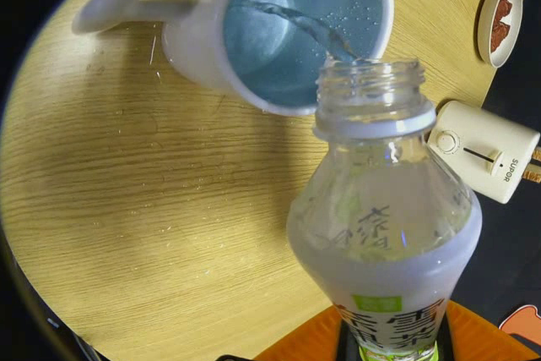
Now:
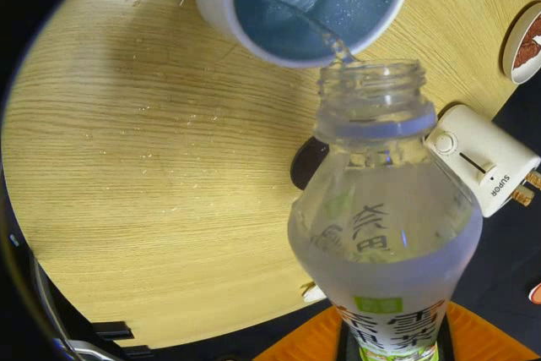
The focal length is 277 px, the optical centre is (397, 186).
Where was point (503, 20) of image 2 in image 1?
[469, 10]
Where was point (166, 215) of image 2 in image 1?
[202, 279]
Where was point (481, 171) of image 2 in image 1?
[489, 160]
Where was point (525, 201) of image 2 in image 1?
[537, 178]
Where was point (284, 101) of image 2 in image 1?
[287, 142]
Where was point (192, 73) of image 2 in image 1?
[185, 136]
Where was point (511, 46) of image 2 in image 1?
[482, 33]
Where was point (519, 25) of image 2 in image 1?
[484, 11]
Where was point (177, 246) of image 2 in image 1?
[221, 305]
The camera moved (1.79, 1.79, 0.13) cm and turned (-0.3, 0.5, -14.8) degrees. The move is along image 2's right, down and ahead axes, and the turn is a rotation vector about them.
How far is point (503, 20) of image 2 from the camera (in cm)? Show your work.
In image 1: (469, 10)
Lens distortion: too large to triangulate
Depth by eye ≈ 32.0 cm
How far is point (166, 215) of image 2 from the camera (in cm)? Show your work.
In image 1: (202, 279)
Lens distortion: too large to triangulate
Depth by eye ≈ 20.2 cm
